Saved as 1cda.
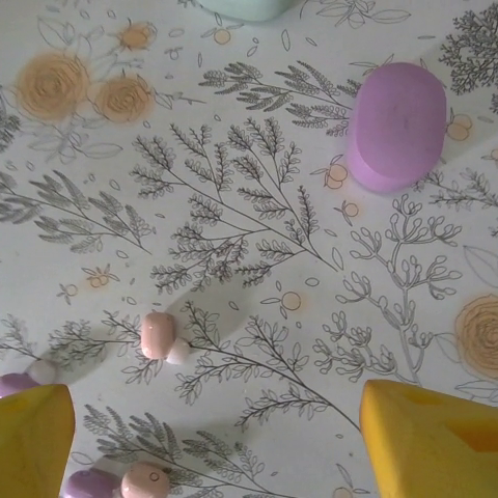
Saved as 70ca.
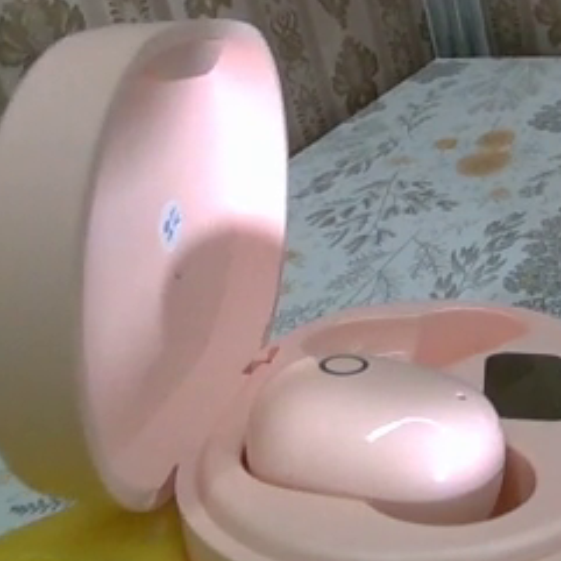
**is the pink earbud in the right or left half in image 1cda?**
left

